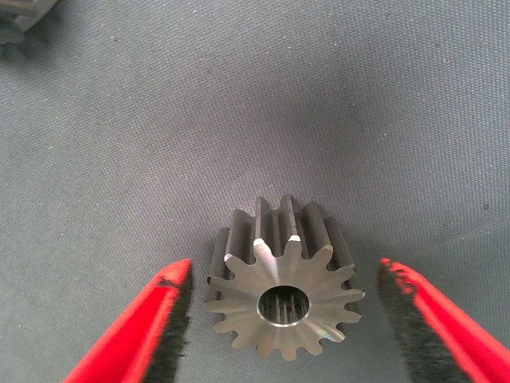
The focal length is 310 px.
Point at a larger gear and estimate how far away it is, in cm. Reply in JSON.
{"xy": [282, 298], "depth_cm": 9.6}
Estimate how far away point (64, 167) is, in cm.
10.5
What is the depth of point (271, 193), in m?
0.11
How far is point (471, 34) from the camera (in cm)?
9.0
